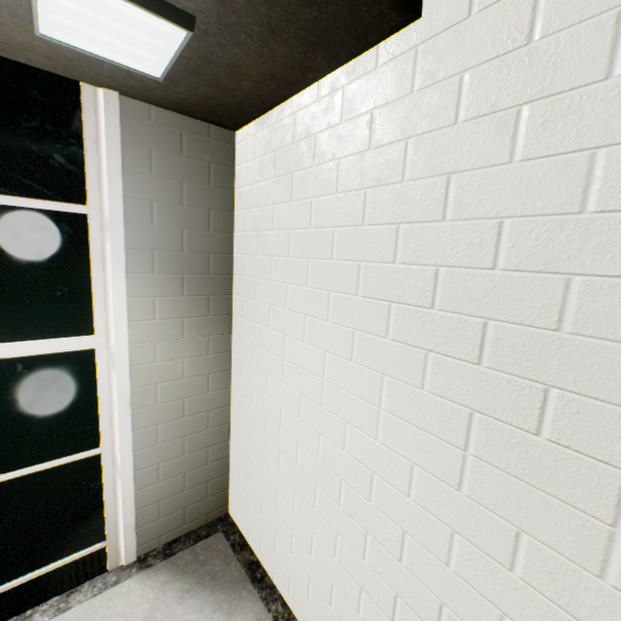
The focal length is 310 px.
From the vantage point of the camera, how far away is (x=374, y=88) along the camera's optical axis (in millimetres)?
1372

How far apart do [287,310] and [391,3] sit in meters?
1.48

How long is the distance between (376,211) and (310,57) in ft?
2.62

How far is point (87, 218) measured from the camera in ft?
6.81

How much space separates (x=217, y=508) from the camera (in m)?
2.87

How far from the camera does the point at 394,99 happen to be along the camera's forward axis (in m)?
1.29

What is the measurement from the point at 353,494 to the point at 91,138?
8.73ft

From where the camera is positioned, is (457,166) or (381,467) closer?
(457,166)

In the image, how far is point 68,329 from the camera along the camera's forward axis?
2.11 meters

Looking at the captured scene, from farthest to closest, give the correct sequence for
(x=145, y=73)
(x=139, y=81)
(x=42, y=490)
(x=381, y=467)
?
(x=42, y=490), (x=139, y=81), (x=145, y=73), (x=381, y=467)

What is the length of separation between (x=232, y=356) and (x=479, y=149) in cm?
227

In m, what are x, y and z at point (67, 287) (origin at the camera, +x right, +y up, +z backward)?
(-1.62, 0.15, -2.07)

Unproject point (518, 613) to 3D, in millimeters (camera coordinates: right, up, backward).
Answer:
(695, -1013, -1037)

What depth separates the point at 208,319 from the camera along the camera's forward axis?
2.51 m

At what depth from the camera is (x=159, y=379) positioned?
2355 mm

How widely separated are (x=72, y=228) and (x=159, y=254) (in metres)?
0.53

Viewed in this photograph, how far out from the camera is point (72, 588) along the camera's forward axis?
2.39 meters

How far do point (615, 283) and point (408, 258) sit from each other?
0.63 metres

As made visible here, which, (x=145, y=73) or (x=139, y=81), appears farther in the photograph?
(x=139, y=81)

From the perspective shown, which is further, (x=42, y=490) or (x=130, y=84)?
(x=42, y=490)

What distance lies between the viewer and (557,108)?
88cm

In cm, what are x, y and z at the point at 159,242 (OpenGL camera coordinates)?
(-107, 48, -220)

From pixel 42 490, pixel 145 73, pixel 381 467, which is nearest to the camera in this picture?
pixel 381 467
